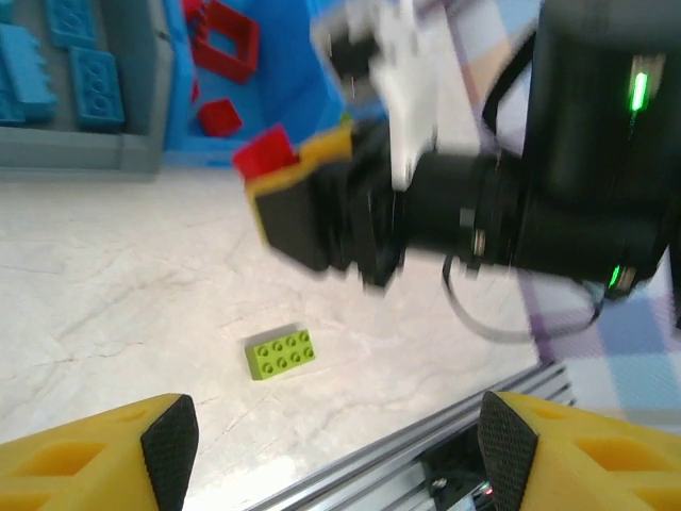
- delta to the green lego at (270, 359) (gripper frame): 0.060 m left; 0.185 m down; 0.242 m forward
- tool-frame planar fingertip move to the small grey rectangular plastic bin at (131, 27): 0.165 m left; 0.093 m up
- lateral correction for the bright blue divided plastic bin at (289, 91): 0.047 m left
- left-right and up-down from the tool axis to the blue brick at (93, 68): 0.205 m left; 0.062 m up
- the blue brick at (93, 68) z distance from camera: 0.351 m
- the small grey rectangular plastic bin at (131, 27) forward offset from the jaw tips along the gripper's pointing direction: 0.317 m
